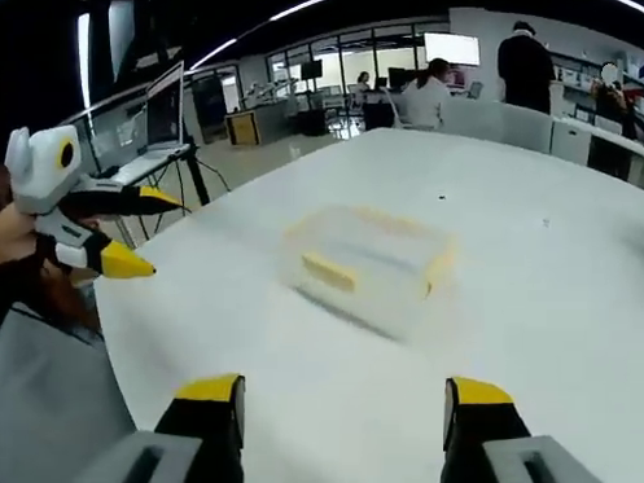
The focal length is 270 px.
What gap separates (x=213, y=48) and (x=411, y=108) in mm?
4734

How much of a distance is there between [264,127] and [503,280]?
453.0 cm

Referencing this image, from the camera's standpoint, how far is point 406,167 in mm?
645

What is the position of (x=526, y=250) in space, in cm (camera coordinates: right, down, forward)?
(29.9, 1.2, 31.9)

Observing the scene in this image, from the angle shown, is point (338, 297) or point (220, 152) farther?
point (220, 152)

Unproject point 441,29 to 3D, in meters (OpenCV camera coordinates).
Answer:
(1.899, -3.600, 3.216)

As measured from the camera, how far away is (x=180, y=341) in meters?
0.286

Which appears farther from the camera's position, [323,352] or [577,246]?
[577,246]

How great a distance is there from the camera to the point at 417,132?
1.003 m

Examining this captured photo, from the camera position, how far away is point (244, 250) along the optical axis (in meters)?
0.430

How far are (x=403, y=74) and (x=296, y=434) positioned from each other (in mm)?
4686

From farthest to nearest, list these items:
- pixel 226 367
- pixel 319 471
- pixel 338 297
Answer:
pixel 338 297 → pixel 226 367 → pixel 319 471

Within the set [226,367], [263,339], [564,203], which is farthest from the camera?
[564,203]

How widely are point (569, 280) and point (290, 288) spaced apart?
1.247 feet

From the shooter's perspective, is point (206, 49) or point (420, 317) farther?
point (206, 49)

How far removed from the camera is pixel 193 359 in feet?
0.858

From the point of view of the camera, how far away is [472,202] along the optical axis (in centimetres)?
45.7

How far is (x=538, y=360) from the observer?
0.605 feet

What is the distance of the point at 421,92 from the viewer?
187.5cm

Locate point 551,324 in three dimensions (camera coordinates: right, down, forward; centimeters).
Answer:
(25.0, 9.1, 21.2)

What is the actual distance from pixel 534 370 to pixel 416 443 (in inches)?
5.24

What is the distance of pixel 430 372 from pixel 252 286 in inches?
9.61

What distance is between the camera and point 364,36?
13.365 feet
